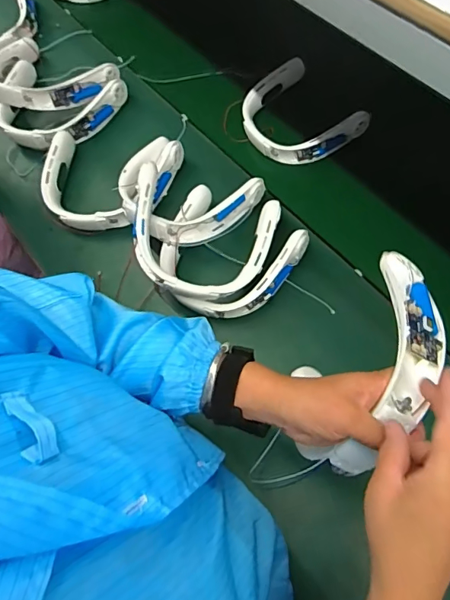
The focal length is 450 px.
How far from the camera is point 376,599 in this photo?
11.34 inches

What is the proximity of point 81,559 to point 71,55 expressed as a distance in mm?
1149

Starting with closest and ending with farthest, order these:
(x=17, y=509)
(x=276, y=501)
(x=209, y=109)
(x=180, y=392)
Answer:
(x=17, y=509), (x=180, y=392), (x=276, y=501), (x=209, y=109)

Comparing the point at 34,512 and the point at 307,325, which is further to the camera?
the point at 307,325

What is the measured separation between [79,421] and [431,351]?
0.943 ft

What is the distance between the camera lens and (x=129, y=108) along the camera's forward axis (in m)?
0.989

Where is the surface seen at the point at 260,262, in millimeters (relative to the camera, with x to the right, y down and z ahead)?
(63, -61, 715)

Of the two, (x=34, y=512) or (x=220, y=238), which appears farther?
(x=220, y=238)

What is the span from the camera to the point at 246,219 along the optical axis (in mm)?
785

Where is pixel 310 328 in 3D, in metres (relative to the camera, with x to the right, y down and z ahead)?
(0.141, 0.043, 0.709)

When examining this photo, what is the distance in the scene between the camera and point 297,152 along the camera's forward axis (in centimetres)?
81.8

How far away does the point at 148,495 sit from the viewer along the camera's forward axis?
27.0cm

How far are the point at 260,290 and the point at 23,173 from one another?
1.904 feet

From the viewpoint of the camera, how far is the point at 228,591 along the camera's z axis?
11.88 inches

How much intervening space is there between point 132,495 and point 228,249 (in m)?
0.548

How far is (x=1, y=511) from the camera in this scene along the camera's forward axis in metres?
0.208

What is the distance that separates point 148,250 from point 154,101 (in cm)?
45.8

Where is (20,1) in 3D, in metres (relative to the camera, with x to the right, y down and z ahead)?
(-0.466, -0.703, 1.102)

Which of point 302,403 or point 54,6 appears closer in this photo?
point 302,403

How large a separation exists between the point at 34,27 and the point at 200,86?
0.462 m

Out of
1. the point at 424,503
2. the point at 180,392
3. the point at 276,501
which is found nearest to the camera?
the point at 424,503

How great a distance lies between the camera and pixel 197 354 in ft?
1.345

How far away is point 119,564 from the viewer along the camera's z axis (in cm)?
25.7
